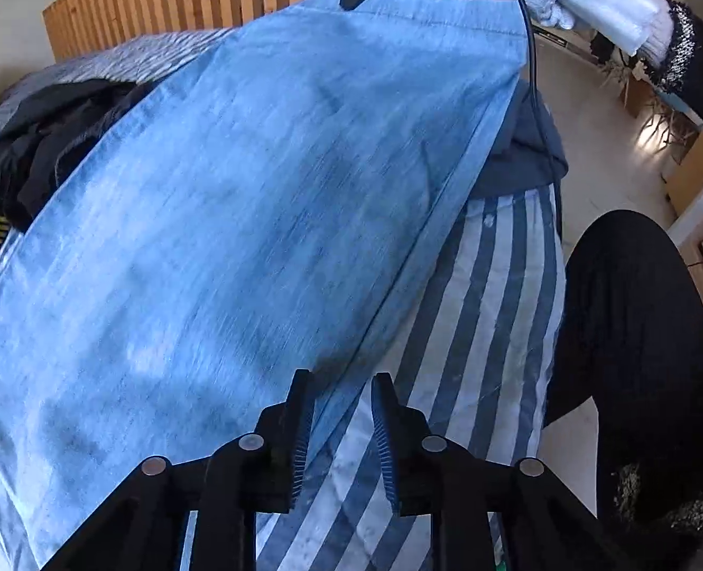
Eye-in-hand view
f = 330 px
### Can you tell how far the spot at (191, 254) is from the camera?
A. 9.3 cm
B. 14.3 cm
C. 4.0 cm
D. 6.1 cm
B. 14.3 cm

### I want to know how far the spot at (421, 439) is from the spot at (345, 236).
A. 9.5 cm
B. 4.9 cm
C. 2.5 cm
A. 9.5 cm

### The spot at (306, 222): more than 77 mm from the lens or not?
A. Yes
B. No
A. Yes

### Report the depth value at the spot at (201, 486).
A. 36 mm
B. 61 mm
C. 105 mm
B. 61 mm

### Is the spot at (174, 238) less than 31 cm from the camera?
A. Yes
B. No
A. Yes

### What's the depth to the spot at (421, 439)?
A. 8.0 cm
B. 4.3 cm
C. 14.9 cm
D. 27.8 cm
A. 8.0 cm

